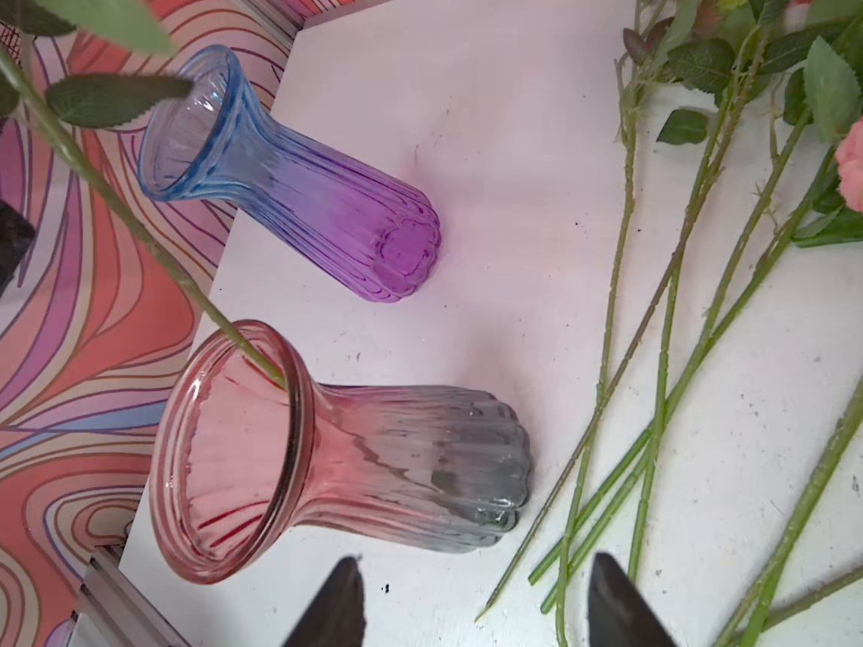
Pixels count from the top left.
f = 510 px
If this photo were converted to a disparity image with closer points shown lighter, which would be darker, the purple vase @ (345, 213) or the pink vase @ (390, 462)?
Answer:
The purple vase.
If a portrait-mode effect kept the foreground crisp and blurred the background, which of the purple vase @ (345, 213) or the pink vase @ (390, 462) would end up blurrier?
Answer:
The purple vase.
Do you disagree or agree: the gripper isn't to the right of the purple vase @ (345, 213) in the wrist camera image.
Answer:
Disagree.
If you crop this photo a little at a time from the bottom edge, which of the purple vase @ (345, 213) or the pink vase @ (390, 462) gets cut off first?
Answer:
The pink vase.
